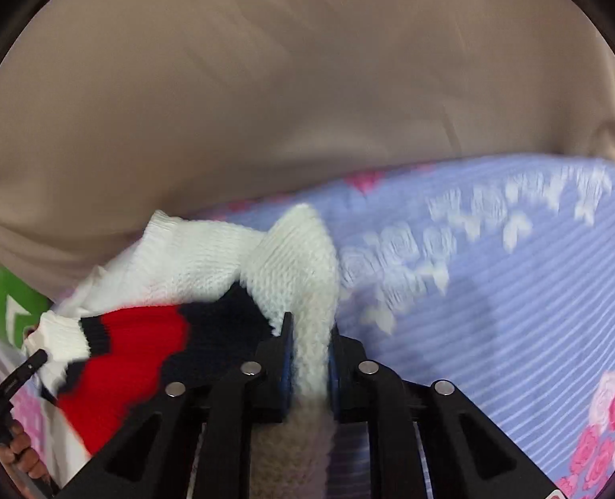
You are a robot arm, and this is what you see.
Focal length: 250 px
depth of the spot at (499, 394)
9.8 centimeters.
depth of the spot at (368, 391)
7.1 centimeters.
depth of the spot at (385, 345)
15.2 centimeters.
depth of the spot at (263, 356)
8.8 centimeters.
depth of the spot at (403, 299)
16.2 centimeters.
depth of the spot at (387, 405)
5.8 centimeters.
